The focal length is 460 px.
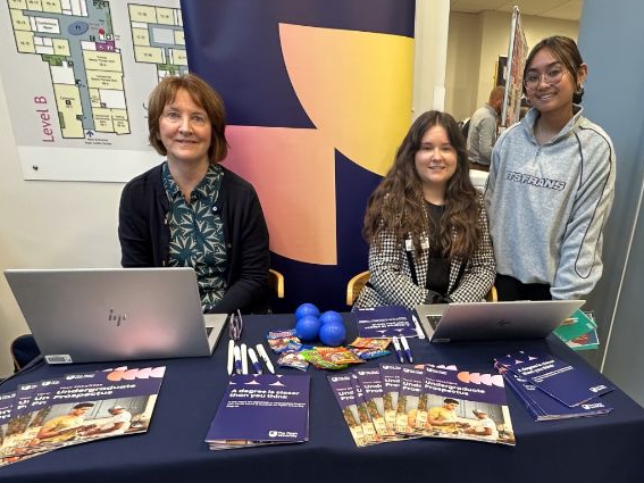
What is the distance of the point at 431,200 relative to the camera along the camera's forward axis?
1663 mm

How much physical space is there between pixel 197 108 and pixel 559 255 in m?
1.37

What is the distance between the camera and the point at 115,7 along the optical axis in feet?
7.11

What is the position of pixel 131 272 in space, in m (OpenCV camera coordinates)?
(-0.34, 0.07, 0.95)

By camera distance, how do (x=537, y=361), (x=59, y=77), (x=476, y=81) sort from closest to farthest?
1. (x=537, y=361)
2. (x=59, y=77)
3. (x=476, y=81)

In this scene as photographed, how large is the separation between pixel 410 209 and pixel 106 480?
3.82 ft

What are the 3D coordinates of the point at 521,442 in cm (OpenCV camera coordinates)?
(37, 37, 76)

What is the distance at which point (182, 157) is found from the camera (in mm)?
1770

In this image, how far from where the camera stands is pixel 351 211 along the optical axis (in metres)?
2.17

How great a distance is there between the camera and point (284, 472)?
0.78 metres

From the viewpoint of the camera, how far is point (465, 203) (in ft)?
5.29

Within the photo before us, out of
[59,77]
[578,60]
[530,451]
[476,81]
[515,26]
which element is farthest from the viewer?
[476,81]

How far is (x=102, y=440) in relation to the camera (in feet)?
2.73

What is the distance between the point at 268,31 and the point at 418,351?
4.81 feet

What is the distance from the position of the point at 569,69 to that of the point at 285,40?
1.10 meters

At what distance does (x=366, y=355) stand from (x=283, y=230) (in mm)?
1205

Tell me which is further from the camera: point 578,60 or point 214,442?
point 578,60

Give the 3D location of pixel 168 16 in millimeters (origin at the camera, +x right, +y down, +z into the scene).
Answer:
(-578, -901, 2180)

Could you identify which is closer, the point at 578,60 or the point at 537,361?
the point at 537,361

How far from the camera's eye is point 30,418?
35.3 inches

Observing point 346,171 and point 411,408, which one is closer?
point 411,408

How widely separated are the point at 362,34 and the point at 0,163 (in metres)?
1.61

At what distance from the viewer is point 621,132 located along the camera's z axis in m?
1.80
